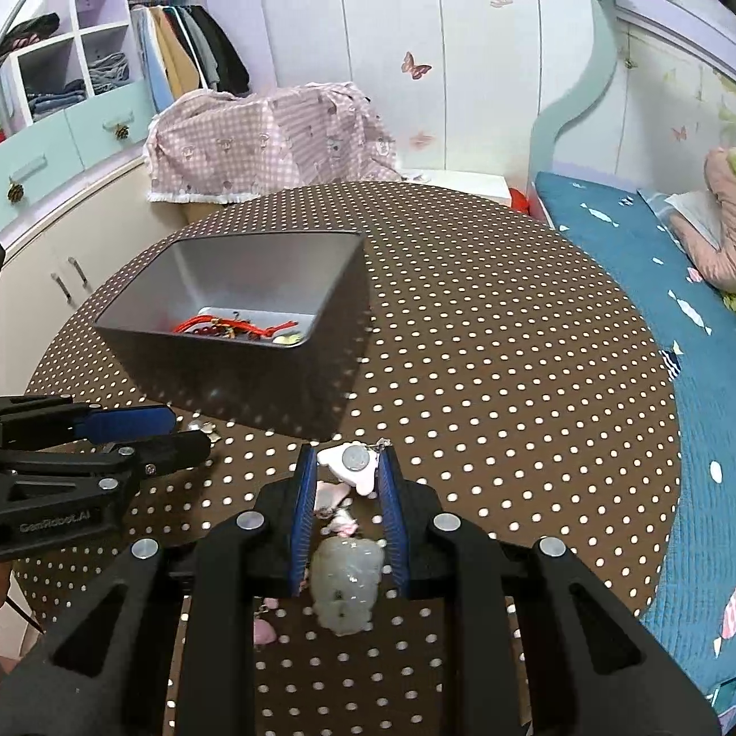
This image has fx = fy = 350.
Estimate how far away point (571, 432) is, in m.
0.159
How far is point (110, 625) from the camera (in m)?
0.043
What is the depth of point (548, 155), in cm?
108.1
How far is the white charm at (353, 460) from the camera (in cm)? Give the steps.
Real size ~ 1.6 cm
Edge pixels: (340, 479), (365, 445)
Size in pixels = sqrt((365 - 340)**2 + (479 - 445)**2) = 42 px
Depth = focal length * real size / size in pixels = 350 * 1.6 / 42 = 13.3 cm
